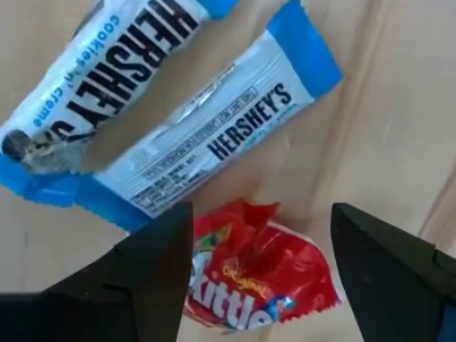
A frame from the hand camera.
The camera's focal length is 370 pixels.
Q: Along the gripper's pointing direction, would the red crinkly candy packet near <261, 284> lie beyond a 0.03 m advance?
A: No
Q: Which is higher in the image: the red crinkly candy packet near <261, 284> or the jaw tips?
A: The jaw tips
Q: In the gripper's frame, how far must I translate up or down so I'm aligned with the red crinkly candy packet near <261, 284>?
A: 0.036 m down
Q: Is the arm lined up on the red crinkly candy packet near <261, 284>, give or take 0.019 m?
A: No
